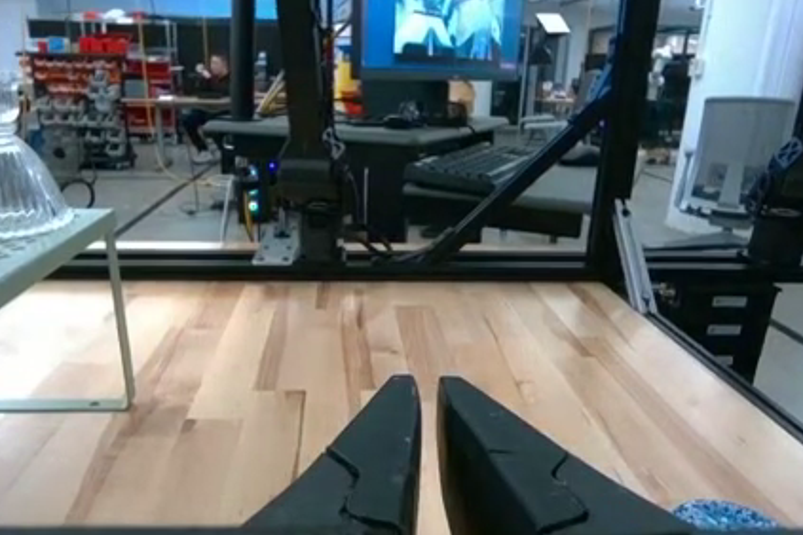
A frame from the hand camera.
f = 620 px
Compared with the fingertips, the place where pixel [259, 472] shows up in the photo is lower.
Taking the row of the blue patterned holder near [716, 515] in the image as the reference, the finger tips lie above it.
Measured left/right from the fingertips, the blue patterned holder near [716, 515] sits 16 centimeters to the right.
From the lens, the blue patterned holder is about 30 centimeters away.
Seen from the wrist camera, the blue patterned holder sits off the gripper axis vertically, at 15 centimeters down.
